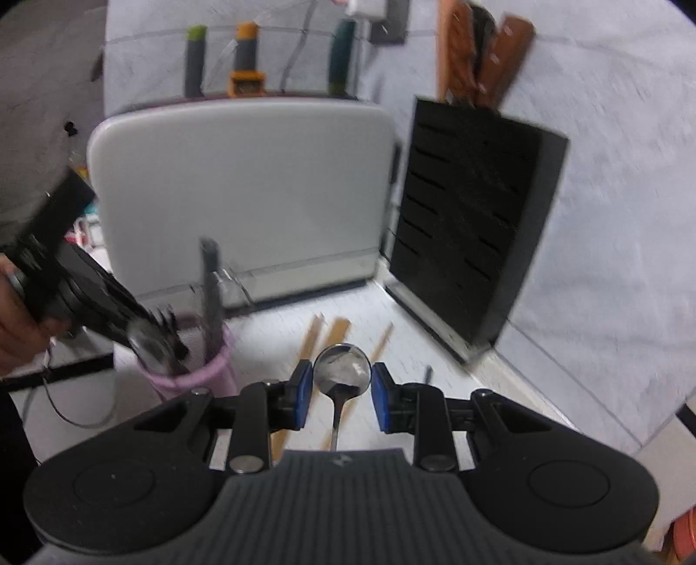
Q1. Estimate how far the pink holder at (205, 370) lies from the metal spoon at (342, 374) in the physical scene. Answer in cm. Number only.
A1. 14.5

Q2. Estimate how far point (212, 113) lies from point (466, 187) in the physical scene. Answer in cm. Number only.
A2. 26.4

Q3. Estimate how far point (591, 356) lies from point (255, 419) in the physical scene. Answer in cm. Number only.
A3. 31.6

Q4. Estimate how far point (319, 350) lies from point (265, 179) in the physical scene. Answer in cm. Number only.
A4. 21.5

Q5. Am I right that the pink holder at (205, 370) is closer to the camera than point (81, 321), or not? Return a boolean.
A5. false

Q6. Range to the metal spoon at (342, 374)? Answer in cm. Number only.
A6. 14.3

